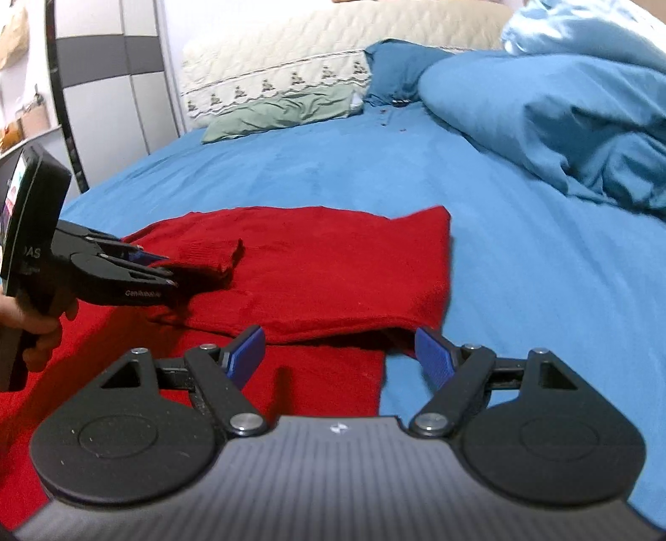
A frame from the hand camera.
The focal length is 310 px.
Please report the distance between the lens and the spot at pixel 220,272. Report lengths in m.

Its depth is about 0.252 m.

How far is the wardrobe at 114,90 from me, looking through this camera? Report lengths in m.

It's about 1.166 m away.

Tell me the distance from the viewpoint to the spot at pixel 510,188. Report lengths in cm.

It's 35.6 cm away.

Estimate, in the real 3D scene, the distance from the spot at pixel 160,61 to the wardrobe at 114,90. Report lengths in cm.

The distance is about 55.5 cm.

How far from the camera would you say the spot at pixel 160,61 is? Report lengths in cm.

151.9 cm or so.

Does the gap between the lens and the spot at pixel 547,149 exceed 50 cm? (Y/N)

N

